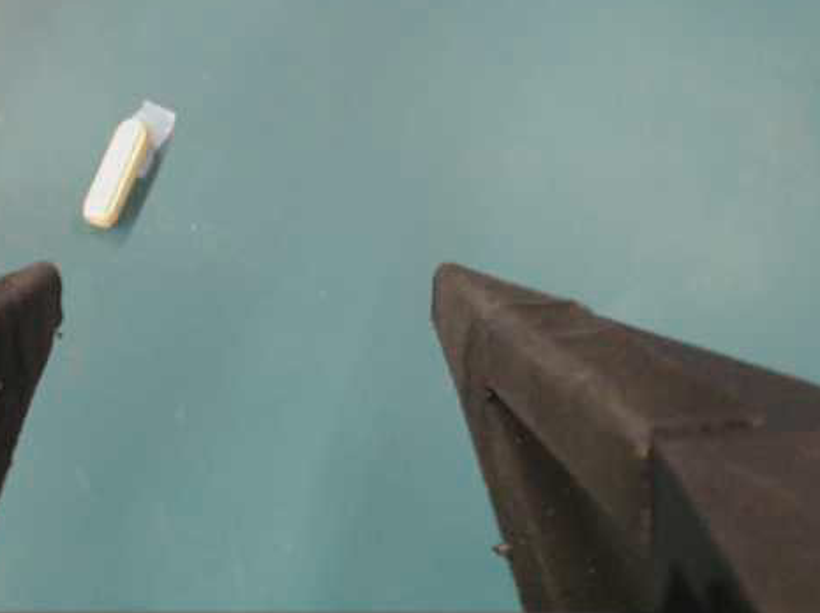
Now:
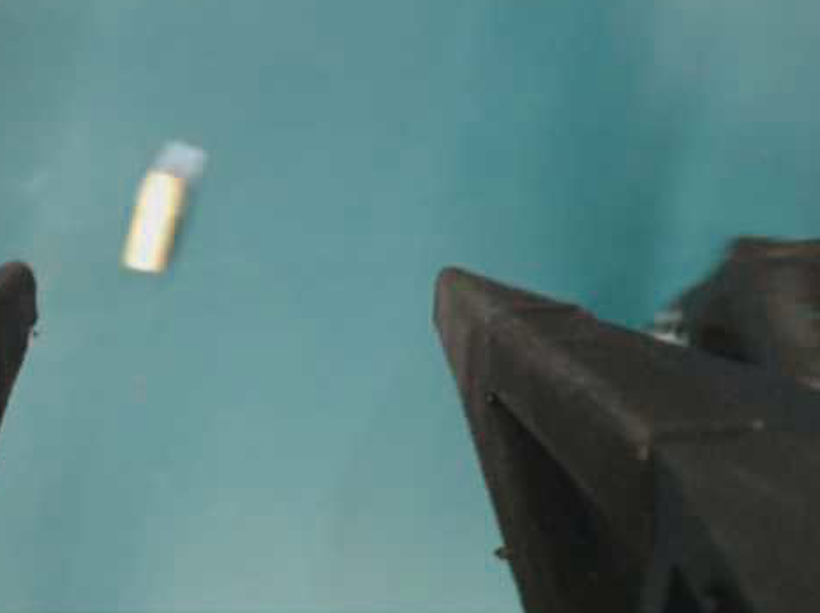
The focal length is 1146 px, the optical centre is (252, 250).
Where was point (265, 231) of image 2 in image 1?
[241, 200]
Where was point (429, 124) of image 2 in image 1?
[426, 106]
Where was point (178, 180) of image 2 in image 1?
[145, 137]
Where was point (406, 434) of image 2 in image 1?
[400, 448]
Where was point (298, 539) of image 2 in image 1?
[261, 576]
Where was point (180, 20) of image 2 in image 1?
out of view
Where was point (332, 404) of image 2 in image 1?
[310, 403]
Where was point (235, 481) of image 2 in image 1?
[185, 491]
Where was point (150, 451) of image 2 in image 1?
[83, 444]
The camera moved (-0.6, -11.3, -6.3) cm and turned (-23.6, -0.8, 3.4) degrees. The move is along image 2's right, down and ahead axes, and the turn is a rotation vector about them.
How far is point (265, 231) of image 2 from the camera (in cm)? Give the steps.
In image 1: (241, 200)
Lens distortion: small
Without the rotation = (241, 200) rotated by (23.6, 0.8, -3.4) degrees = (238, -311)
Parallax in y = -311 - 231 = -542 px
Pixels from centre = -311 - 250 = -561 px
Depth = (focal length × move down - pixels from centre × move ahead) / parallax = (1146 × (-11.3) - (-561) × (-6.3)) / (-542) = (-12949.8 - 3534.3) / (-542) = -16484.1 / (-542) = 30.4 cm
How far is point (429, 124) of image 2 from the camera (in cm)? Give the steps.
In image 1: (426, 106)
Lens distortion: small
Without the rotation = (426, 106) rotated by (23.6, 0.8, -3.4) degrees = (445, -446)
Parallax in y = -446 - 124 = -570 px
Pixels from centre = -446 - 250 = -696 px
Depth = (focal length × move down - pixels from centre × move ahead) / parallax = (1146 × (-11.3) - (-696) × (-6.3)) / (-570) = (-12949.8 - 4384.8) / (-570) = -17334.6 / (-570) = 30.4 cm
